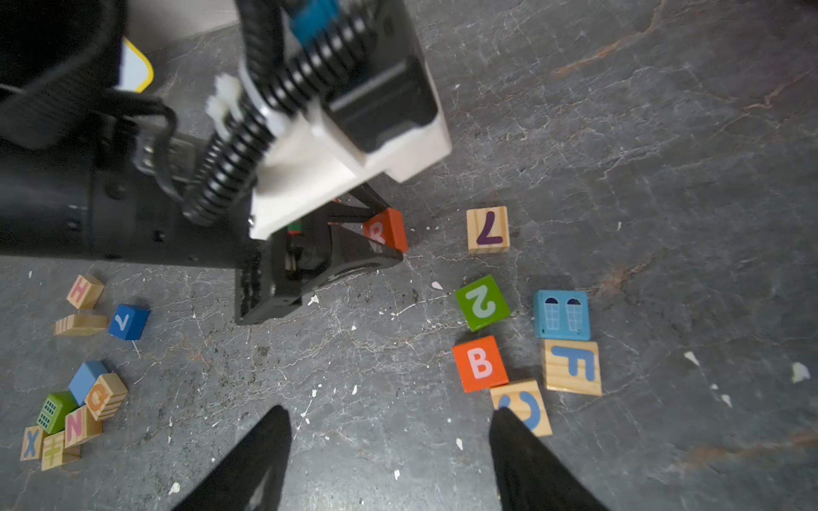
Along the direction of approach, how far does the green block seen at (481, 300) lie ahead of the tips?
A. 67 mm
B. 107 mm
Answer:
B
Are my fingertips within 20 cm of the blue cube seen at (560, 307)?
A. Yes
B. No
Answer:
A
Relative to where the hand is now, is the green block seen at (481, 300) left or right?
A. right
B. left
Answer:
A
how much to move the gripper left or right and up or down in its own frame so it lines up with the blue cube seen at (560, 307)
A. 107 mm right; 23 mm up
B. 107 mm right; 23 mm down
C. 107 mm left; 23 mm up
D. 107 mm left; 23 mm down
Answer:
B
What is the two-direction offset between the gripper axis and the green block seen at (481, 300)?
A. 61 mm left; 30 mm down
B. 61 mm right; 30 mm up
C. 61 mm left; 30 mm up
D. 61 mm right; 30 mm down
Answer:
D
